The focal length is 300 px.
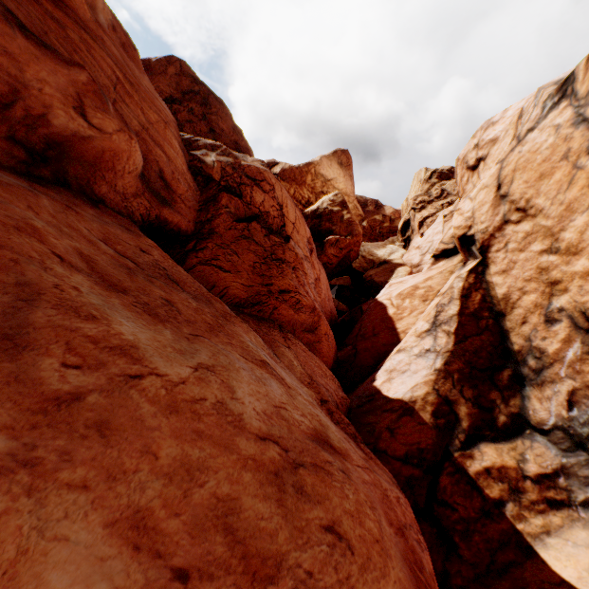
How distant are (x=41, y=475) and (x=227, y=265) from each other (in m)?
12.5

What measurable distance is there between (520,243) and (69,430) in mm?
14820

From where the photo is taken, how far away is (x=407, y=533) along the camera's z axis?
6.44m

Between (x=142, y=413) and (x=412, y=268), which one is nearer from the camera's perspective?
(x=142, y=413)

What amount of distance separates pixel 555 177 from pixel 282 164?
49.5 m

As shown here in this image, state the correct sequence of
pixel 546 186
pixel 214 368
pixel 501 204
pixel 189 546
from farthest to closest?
pixel 501 204
pixel 546 186
pixel 214 368
pixel 189 546

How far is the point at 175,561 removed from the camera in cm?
351

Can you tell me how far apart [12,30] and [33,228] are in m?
8.26

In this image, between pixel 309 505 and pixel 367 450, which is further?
pixel 367 450

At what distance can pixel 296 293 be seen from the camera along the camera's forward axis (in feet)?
52.8

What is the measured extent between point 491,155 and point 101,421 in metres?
19.3

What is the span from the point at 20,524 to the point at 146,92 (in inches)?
788

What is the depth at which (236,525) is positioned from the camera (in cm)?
414

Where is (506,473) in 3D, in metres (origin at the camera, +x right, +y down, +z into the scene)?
(7.29, 6.16, 10.29)

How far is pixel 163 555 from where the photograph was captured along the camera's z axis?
346 cm

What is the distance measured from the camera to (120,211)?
11674 mm

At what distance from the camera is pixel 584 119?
33.2 ft

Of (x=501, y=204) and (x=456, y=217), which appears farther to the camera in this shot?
(x=456, y=217)

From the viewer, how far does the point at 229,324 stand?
8615mm

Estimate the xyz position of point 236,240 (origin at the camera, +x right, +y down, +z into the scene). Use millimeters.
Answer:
(-3319, -3092, 17469)

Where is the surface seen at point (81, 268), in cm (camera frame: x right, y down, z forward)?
(-433, -52, 619)

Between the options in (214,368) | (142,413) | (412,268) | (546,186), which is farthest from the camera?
(412,268)

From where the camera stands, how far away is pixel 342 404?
12.1 metres
